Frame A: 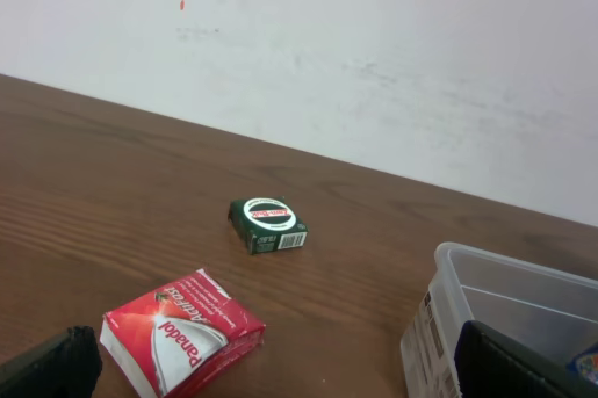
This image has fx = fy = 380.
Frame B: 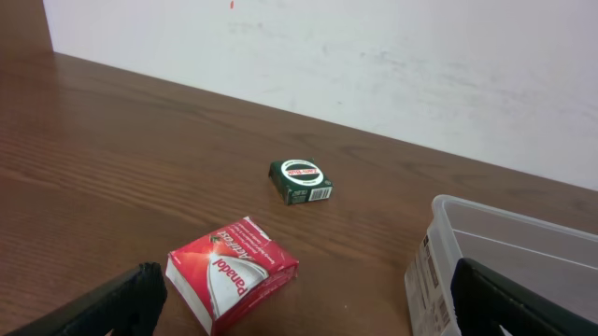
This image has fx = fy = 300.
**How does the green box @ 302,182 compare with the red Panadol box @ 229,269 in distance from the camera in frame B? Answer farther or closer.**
farther

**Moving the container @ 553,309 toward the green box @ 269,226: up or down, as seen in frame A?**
up

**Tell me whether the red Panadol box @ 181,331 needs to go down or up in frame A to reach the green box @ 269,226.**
up

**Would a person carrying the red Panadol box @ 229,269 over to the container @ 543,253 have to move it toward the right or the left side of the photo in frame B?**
right

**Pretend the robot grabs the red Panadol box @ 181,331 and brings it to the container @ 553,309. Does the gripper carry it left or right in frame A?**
right

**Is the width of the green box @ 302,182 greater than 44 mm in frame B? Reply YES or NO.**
YES

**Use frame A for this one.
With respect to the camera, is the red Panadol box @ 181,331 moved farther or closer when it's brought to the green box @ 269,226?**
farther

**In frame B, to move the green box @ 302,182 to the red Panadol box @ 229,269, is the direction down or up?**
down

